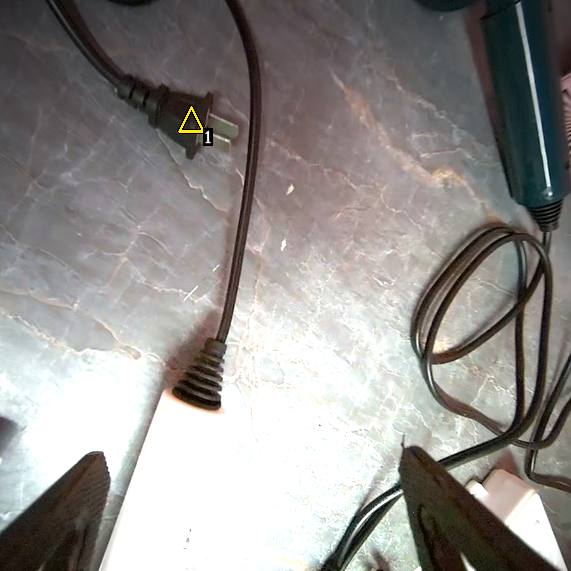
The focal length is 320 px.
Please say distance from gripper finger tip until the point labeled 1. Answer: 133 mm.
